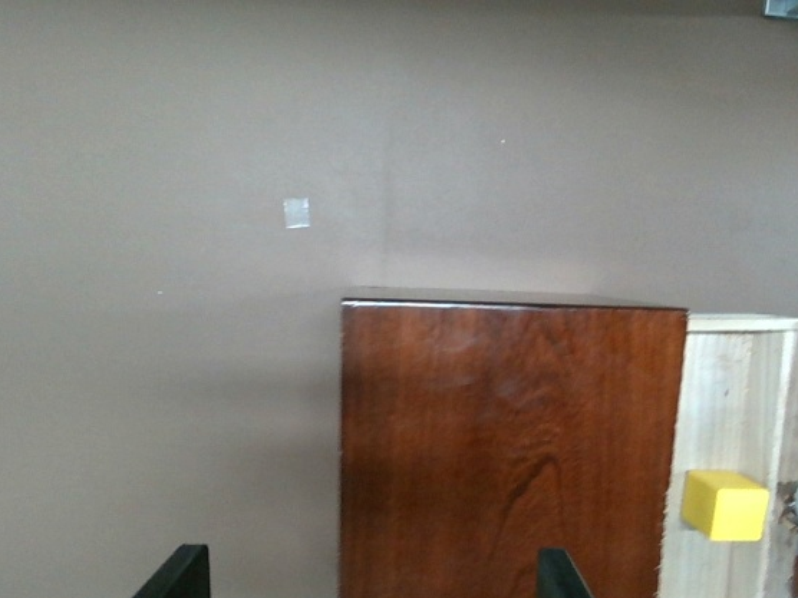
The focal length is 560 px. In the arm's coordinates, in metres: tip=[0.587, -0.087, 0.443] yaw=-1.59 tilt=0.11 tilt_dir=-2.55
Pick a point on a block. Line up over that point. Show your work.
Block: pixel (724, 505)
Where the gripper would land: (374, 379)
Gap right in the image ≈ 0.305 m
Gap up in the image ≈ -0.136 m
Image right, in the arm's axes = (cos(yaw), sin(yaw)) = (cos(-1.59), sin(-1.59)) = (-0.019, -1.000)
Image up, in the arm's axes = (-sin(yaw), cos(yaw)) = (1.000, -0.019)
Move = gap right × image right + gap up × image up = 0.305 × (-0.019, -1.000) + (-0.136) × (1.000, -0.019) = (-0.142, -0.302) m
Target = tip + move = (0.587, -0.087) + (-0.142, -0.302) = (0.445, -0.389) m
Distance to move = √((-0.142)² + (-0.302)²) = 0.334 m
Lined up before the move (within 0.02 m)? 0.334 ≥ 0.02, so no
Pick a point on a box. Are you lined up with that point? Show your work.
Box: pixel (513, 488)
Where the gripper would land: (374, 379)
Gap right in the image ≈ 0.102 m
Gap up in the image ≈ -0.088 m
Image right, in the arm's axes = (cos(yaw), sin(yaw)) = (cos(-1.59), sin(-1.59)) = (-0.019, -1.000)
Image up, in the arm's axes = (-sin(yaw), cos(yaw)) = (1.000, -0.019)
Move = gap right × image right + gap up × image up = 0.102 × (-0.019, -1.000) + (-0.088) × (1.000, -0.019) = (-0.090, -0.100) m
Target = tip + move = (0.587, -0.087) + (-0.090, -0.100) = (0.497, -0.187) m
Distance to move = √((-0.090)² + (-0.100)²) = 0.135 m
Lined up (within 0.02 m)? 0.135 ≥ 0.02, so no
